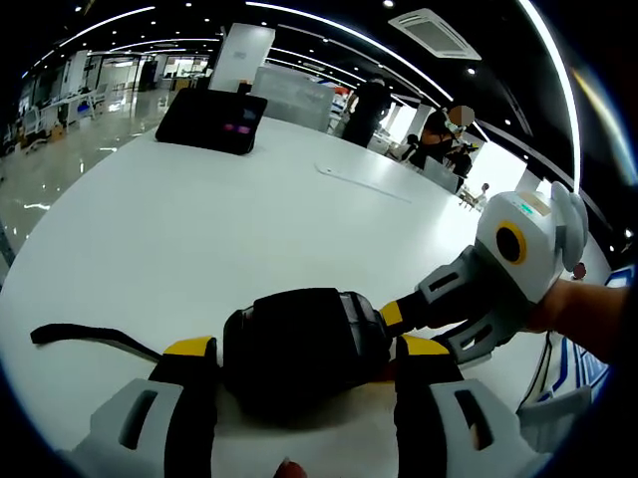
> Nearer to camera: the point at (159, 106), or the point at (320, 148)?
(1) the point at (320, 148)
(2) the point at (159, 106)
(1)
> how far away is the point at (281, 235) from the camera in this shot
(1) 52.4 cm
(2) 25.1 cm
(2)
> camera to the point at (256, 222) distance pls
(1) 14.9 cm
(2) 8.7 cm
(3) 5.1 cm
(4) 25.3 cm
(4)
